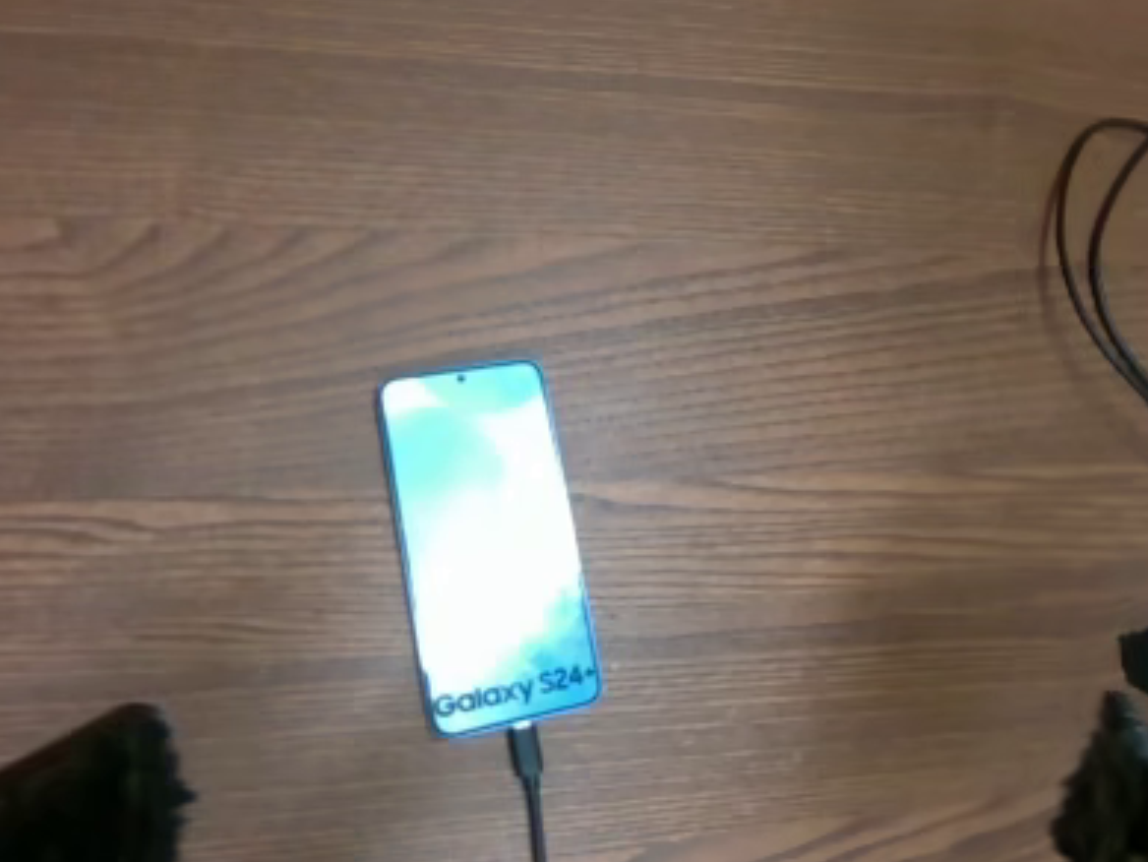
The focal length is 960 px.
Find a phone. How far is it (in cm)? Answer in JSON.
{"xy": [470, 432], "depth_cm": 43.0}
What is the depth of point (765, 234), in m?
0.502
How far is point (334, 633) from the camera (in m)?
0.406
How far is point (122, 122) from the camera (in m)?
0.426
